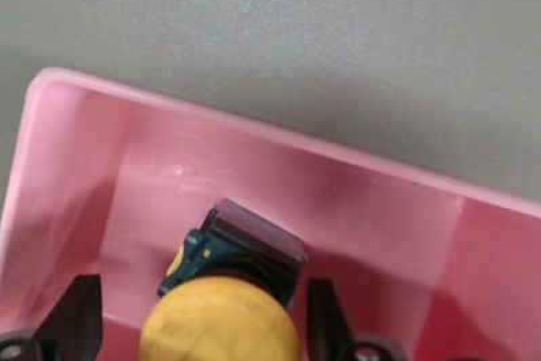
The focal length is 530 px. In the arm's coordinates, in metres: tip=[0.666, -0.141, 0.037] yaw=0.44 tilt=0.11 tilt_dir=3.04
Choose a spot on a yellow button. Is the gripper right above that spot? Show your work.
Yellow button: pixel (218, 349)
Spot straight below the gripper: (207, 304)
Gap right in the image ≈ 0.009 m
Gap up in the image ≈ 0.008 m, ignoring height (the point only appears below the landing spot because of the viewpoint)
Image right, in the arm's axes = (cos(yaw), sin(yaw)) = (cos(0.44), sin(0.44)) = (0.905, 0.426)
Image up, in the arm's axes = (-sin(yaw), cos(yaw)) = (-0.426, 0.905)
Move = gap right × image right + gap up × image up = 0.009 × (0.905, 0.426) + 0.008 × (-0.426, 0.905) = (0.005, 0.011) m
New position = tip + move = (0.666, -0.141) + (0.005, 0.011) = (0.671, -0.130) m
Length of the move = √(0.005² + 0.011²) = 0.012 m
Lined up (within 0.02 m)? 0.012 < 0.02, so yes
